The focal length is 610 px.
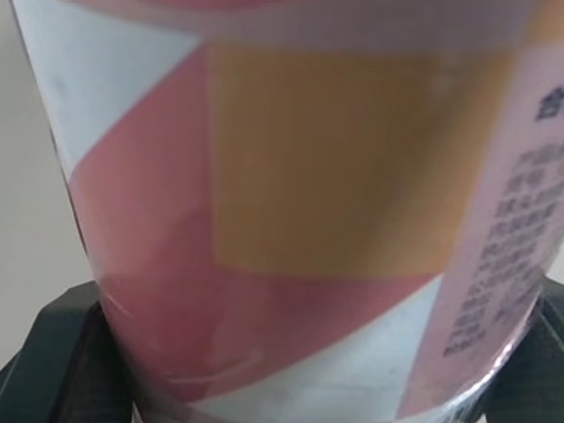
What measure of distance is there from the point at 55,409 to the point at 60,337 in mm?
11

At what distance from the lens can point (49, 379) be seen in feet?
0.20

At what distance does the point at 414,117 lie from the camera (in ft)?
0.16

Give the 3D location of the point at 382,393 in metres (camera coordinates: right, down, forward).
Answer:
(0.010, 0.018, 0.060)

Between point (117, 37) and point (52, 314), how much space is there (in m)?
0.04

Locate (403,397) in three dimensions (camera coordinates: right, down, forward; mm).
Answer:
(13, 19, 61)

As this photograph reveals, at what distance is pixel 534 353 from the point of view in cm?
7.1

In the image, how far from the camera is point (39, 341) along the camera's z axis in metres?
0.07

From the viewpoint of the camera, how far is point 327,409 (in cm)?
6.0

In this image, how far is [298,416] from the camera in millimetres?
61

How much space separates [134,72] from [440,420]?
0.163ft

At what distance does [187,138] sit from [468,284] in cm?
2.8

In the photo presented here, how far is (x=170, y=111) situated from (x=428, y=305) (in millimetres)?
28

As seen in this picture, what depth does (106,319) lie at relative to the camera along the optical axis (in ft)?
0.23

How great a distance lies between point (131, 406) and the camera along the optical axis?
0.256 ft

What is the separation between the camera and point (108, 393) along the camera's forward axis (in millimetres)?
70

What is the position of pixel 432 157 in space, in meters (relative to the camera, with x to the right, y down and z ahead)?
(0.012, -0.004, 0.051)

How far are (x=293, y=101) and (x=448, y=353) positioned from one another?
0.03 m
